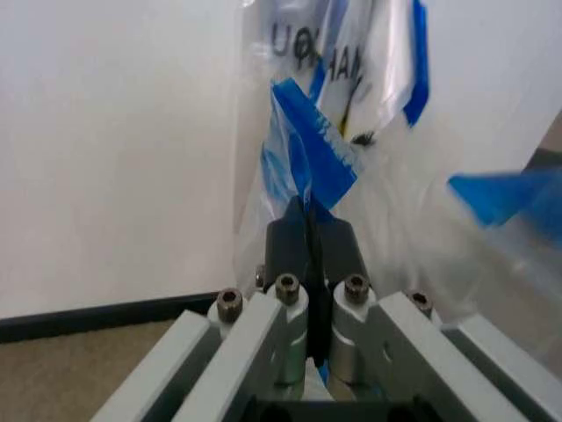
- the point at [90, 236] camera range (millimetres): 466
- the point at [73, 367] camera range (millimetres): 532
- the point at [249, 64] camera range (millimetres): 373
